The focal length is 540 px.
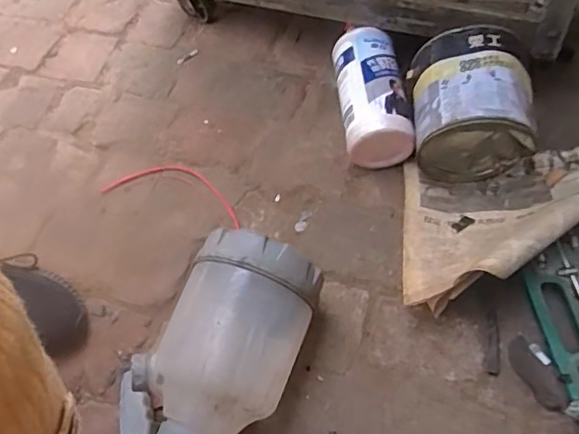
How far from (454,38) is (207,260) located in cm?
44.7

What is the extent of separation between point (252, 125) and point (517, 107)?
397 mm

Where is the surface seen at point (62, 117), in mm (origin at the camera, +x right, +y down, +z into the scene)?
(-386, -169, 911)

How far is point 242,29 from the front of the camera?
0.98 meters

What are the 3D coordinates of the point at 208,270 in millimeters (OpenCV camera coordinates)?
(-87, 57, 577)

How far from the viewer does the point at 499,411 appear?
24.08 inches

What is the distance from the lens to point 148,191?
2.698 feet

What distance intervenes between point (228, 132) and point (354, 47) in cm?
23.4

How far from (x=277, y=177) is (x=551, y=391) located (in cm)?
44.9

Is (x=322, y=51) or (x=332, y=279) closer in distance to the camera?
(x=332, y=279)

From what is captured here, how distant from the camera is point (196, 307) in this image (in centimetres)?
55.9

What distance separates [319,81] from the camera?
909mm

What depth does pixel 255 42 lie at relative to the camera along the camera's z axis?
962 mm

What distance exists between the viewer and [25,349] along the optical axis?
0.32 metres

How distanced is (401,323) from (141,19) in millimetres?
746

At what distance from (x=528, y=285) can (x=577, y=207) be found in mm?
110

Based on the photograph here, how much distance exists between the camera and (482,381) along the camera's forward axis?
0.63 m

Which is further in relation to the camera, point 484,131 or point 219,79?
point 219,79

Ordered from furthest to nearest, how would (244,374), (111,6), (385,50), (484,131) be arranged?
(111,6), (385,50), (484,131), (244,374)

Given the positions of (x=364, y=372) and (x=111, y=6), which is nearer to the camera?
(x=364, y=372)

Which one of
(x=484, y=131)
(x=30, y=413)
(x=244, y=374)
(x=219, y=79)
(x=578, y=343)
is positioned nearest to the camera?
(x=30, y=413)

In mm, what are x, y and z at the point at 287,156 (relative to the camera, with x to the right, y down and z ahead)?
(-4, -92, 819)

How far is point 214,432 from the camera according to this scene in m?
0.54
